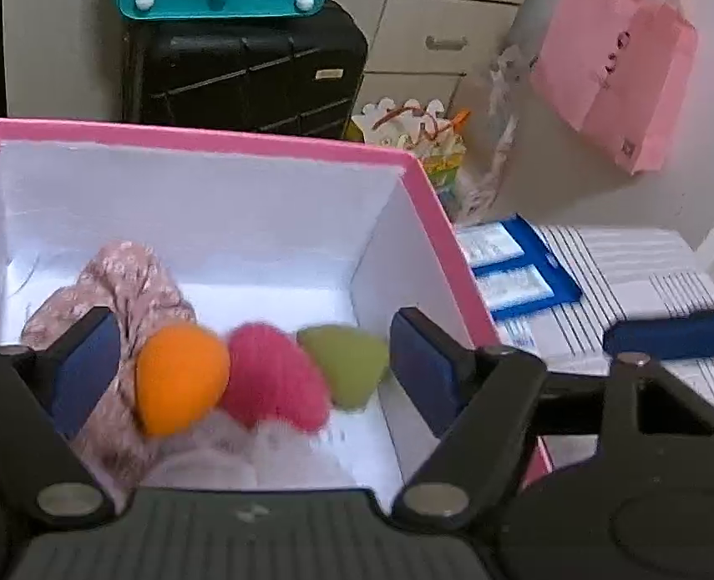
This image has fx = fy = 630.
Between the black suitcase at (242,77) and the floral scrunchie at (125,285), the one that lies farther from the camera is the black suitcase.
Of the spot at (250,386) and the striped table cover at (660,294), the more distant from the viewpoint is the striped table cover at (660,294).
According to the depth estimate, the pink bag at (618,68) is 924mm from the camera.
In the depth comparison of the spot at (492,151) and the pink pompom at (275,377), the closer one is the pink pompom at (275,377).
